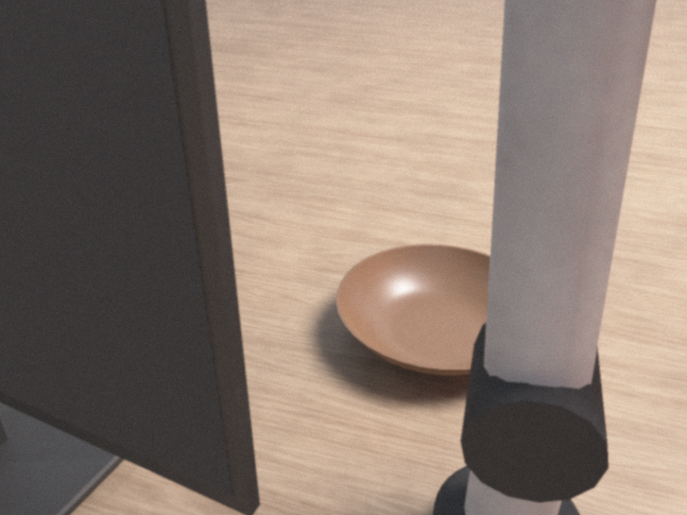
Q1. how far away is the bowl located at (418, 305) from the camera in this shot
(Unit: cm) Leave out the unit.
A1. 63.0

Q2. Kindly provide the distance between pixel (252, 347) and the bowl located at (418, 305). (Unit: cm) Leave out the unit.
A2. 16.1

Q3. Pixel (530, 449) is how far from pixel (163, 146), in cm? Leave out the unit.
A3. 21.9

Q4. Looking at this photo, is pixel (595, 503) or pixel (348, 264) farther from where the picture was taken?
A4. pixel (348, 264)

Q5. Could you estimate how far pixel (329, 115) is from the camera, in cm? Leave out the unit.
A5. 106.2

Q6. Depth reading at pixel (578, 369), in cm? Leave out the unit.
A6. 30.5

